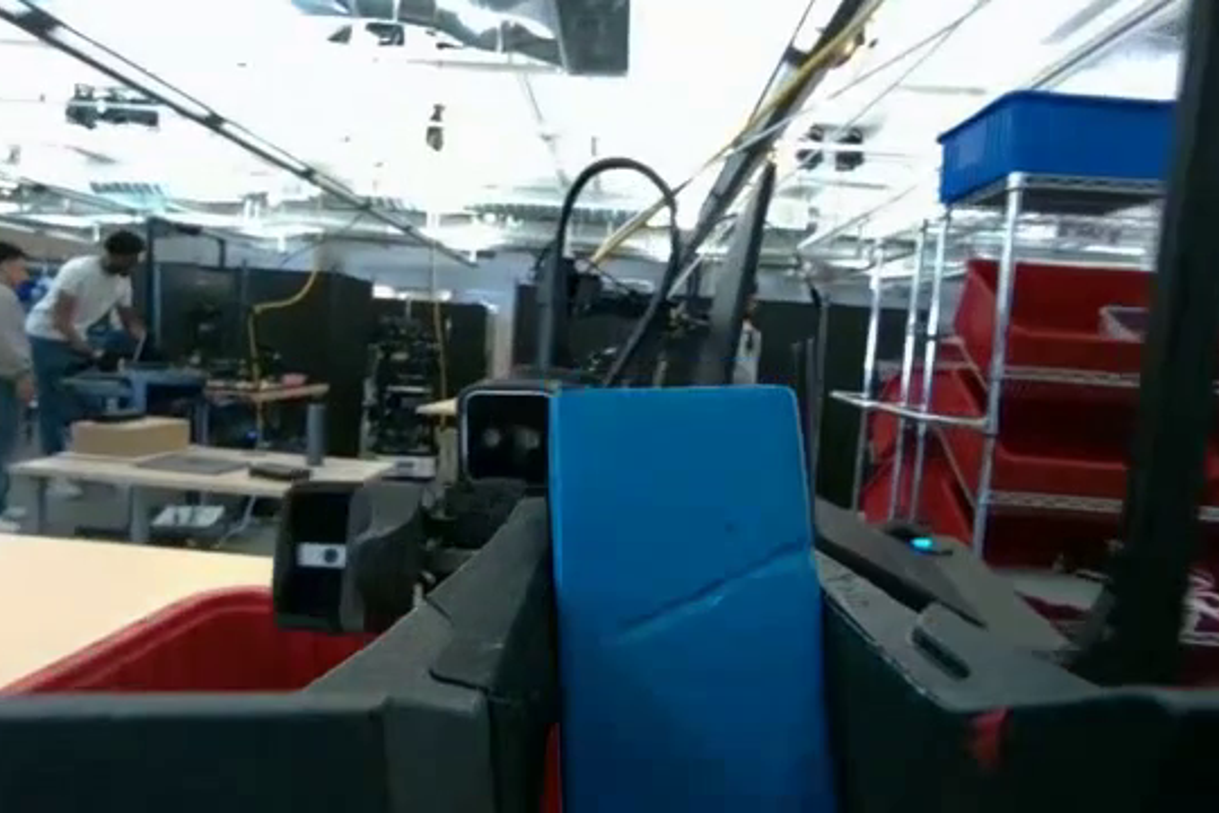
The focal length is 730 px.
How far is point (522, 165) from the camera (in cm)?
506.2
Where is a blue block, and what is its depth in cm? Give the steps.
Pixel: (687, 590)
Opposite edges: (557, 607), (819, 596)
Size in the image = sqrt((819 - 557)^2 + (607 - 596)^2) = 262 px
Real size ≈ 3.0 cm
Depth = focal length * real size / size in the image = 730 * 3.0 / 262 = 8.4 cm
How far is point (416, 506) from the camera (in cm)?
29.6
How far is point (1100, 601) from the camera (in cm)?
49.7
